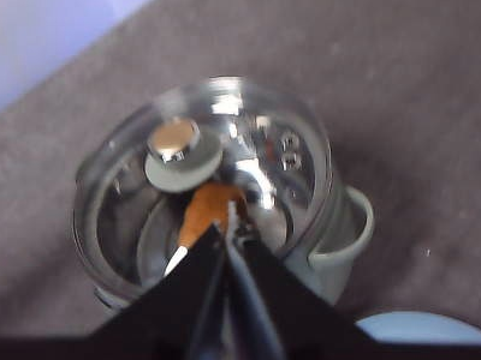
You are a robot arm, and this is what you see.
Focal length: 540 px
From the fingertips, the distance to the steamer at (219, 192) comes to 37.9 cm.
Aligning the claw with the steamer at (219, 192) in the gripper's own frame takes 0.8 cm left and 16.8 cm down.
